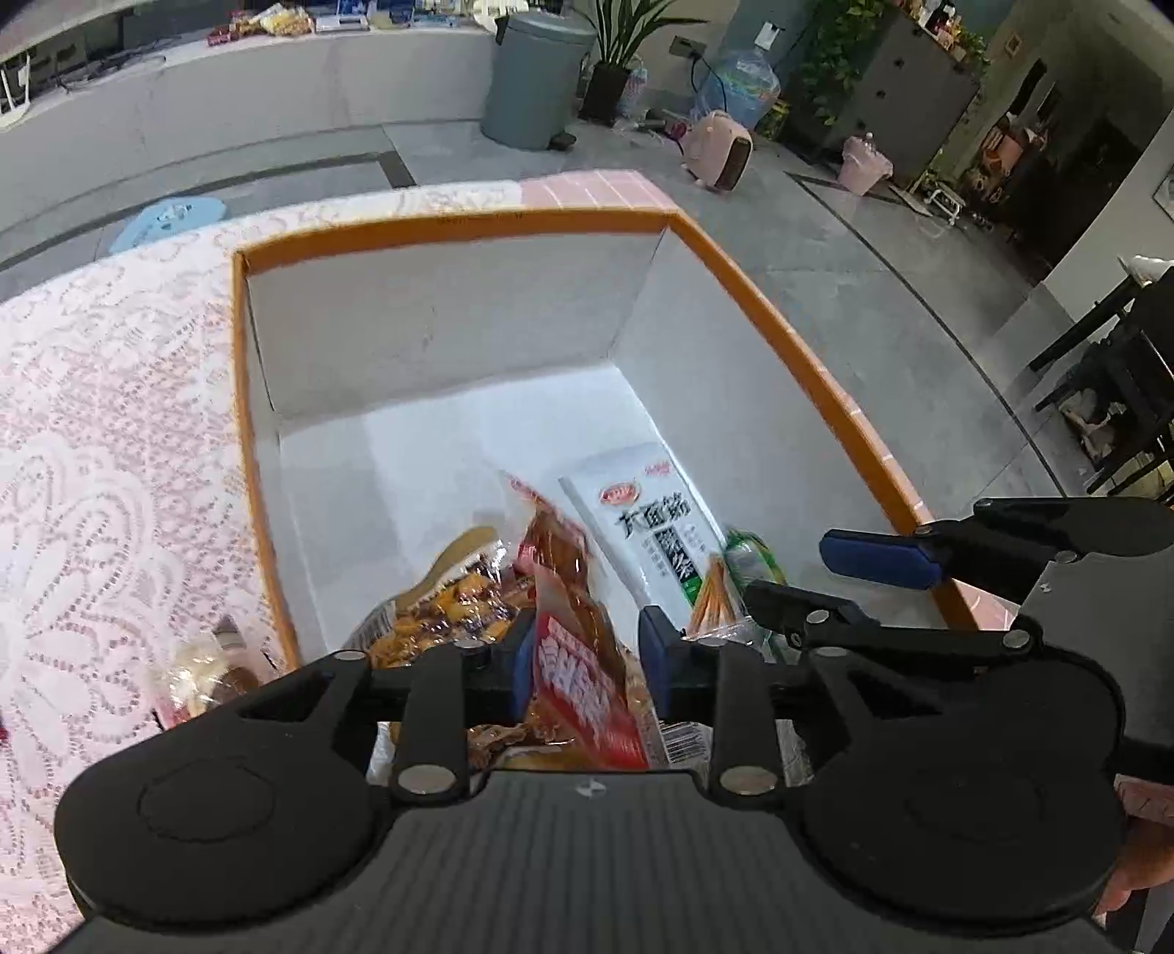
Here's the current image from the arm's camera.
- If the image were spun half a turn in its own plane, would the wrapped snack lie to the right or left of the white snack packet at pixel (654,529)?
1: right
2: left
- 1
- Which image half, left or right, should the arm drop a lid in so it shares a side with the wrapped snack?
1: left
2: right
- 1
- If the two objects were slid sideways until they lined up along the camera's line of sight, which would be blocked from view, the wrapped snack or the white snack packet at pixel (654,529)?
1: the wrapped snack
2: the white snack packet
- 2
